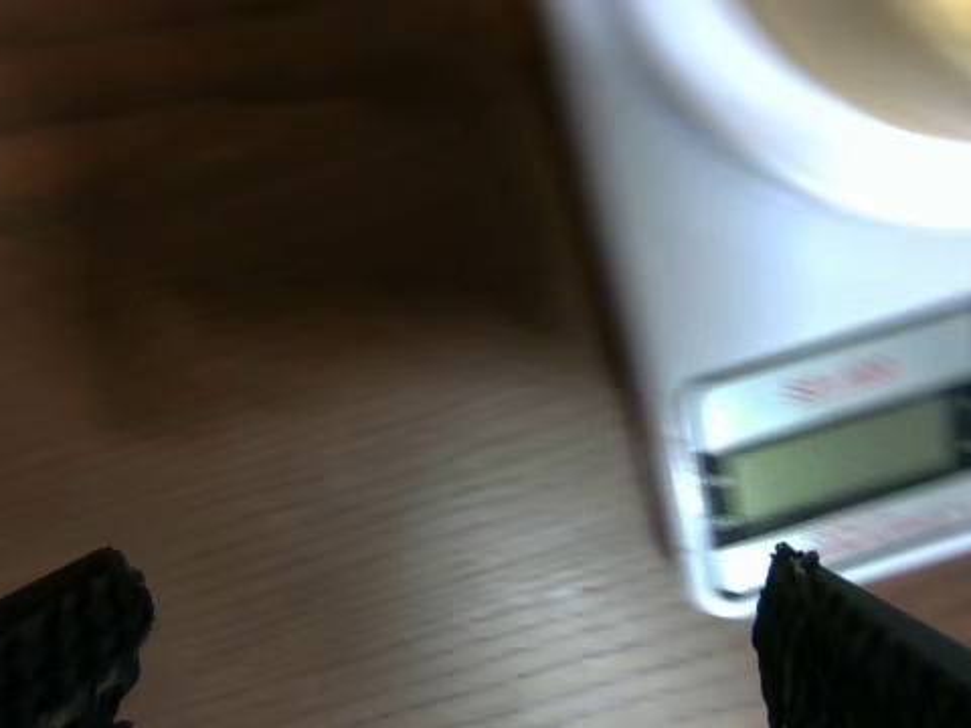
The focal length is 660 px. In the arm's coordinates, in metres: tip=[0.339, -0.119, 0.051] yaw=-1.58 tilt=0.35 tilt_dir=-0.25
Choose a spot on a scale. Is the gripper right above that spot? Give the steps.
Scale: pixel (850, 259)
Where the gripper would land: (431, 476)
Error right in the picture ≈ 0.083 m
Error up in the picture ≈ 0.051 m
Picture right, in the arm's axes = (cos(yaw), sin(yaw)) = (cos(-1.58), sin(-1.58)) = (-0.009, -1.000)
Picture up, in the arm's axes = (-sin(yaw), cos(yaw)) = (1.000, -0.009)
Move = error right * picture right + error up * picture up = 0.083 * (-0.009, -1.000) + 0.051 * (1.000, -0.009) = (0.050, -0.083) m
New position = tip + move = (0.339, -0.119) + (0.050, -0.083) = (0.389, -0.202) m
Length of the move = sqrt(0.050^2 + (-0.083)^2) = 0.097 m
Lined up (within 0.02 m)? 0.097 >= 0.02, so no
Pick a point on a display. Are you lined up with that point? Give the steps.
Display: pixel (887, 447)
Where the gripper would land: (431, 476)
Error right in the picture ≈ 0.099 m
Error up in the picture ≈ 0.010 m
Picture right, in the arm's axes = (cos(yaw), sin(yaw)) = (cos(-1.58), sin(-1.58)) = (-0.009, -1.000)
Picture up, in the arm's axes = (-sin(yaw), cos(yaw)) = (1.000, -0.009)
Move = error right * picture right + error up * picture up = 0.099 * (-0.009, -1.000) + 0.010 * (1.000, -0.009) = (0.009, -0.099) m
New position = tip + move = (0.339, -0.119) + (0.009, -0.099) = (0.348, -0.218) m
Length of the move = sqrt(0.009^2 + (-0.099)^2) = 0.099 m
Lined up (within 0.02 m)? 0.099 >= 0.02, so no
